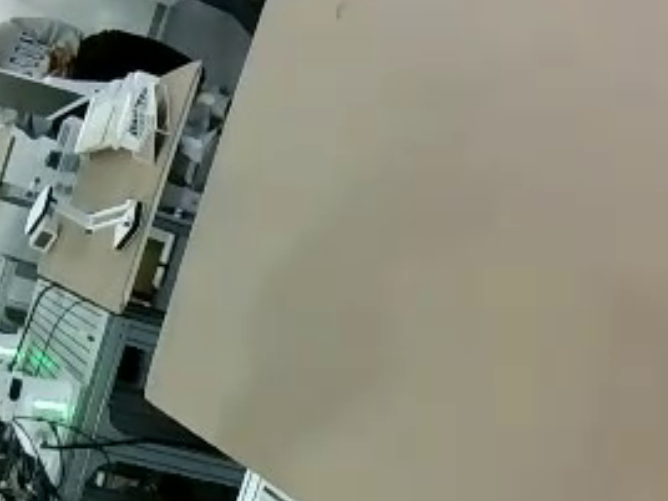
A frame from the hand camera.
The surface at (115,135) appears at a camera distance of 2.27 m.
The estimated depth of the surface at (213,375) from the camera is 0.98 m.
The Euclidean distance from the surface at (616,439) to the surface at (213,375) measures 0.58 m.
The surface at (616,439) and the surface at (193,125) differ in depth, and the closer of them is the surface at (616,439).
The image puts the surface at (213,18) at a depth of 3.95 m.
